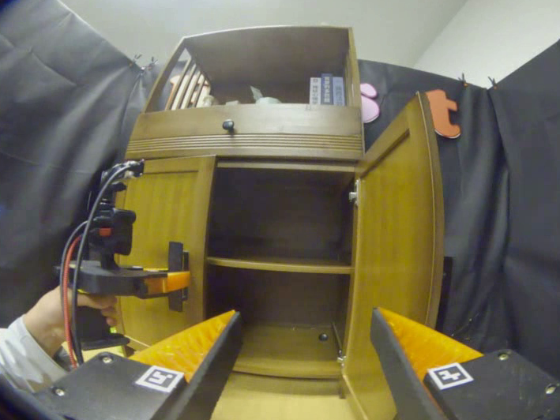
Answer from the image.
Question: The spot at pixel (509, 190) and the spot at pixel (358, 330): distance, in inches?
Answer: 36 inches

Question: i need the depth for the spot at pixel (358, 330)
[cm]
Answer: 37 centimeters

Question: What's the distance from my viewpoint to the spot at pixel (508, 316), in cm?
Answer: 59 centimeters

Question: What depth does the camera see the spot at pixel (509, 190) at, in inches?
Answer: 28 inches

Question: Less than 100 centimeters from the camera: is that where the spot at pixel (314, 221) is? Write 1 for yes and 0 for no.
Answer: 1

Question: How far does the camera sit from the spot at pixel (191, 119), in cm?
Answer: 49 centimeters

